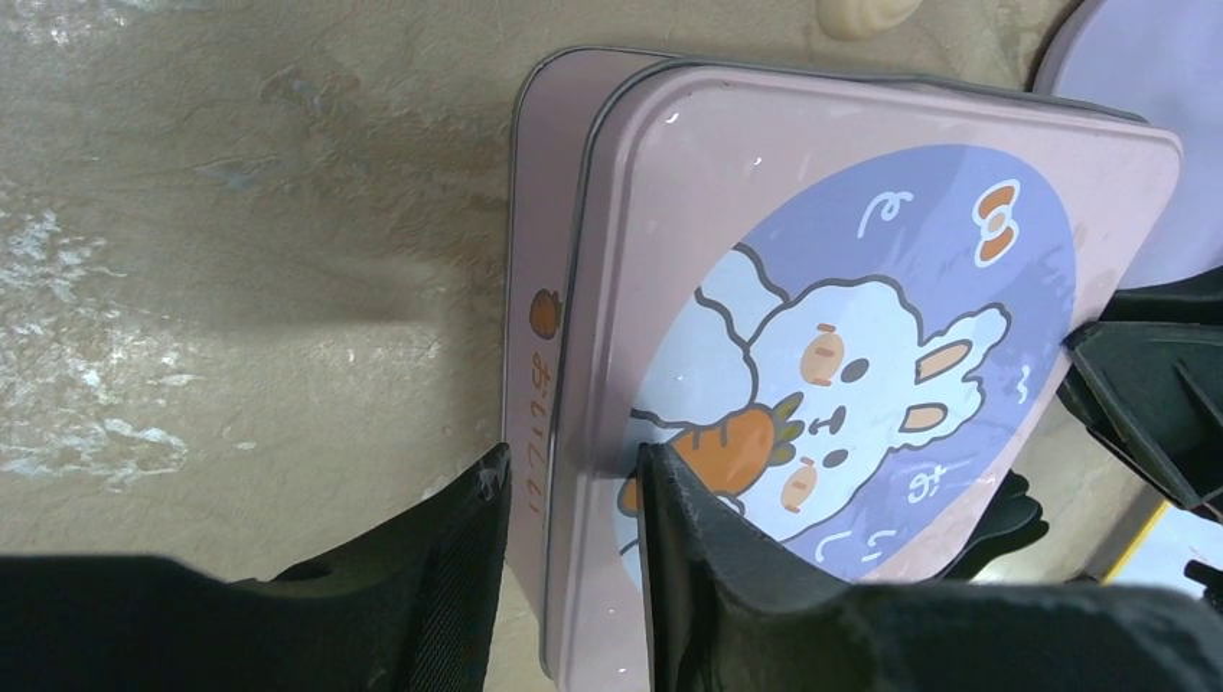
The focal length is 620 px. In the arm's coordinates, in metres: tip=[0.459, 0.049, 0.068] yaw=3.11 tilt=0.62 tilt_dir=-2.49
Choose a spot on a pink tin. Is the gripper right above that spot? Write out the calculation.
Pink tin: pixel (817, 248)
Going straight down, the gripper lands at: (588, 456)
Gap right in the image ≈ 0.055 m
Gap up in the image ≈ 0.047 m
Image right, in the arm's axes = (cos(yaw), sin(yaw)) = (cos(3.11), sin(3.11)) = (-1.000, 0.032)
Image up, in the arm's axes = (-sin(yaw), cos(yaw)) = (-0.032, -1.000)
Move = gap right × image right + gap up × image up = 0.055 × (-1.000, 0.032) + 0.047 × (-0.032, -1.000) = (-0.057, -0.045) m
Goal = tip + move = (0.459, 0.049) + (-0.057, -0.045) = (0.402, 0.004) m
Distance to move = √((-0.057)² + (-0.045)²) = 0.073 m
Lined up (within 0.02 m)? 0.073 ≥ 0.02, so no
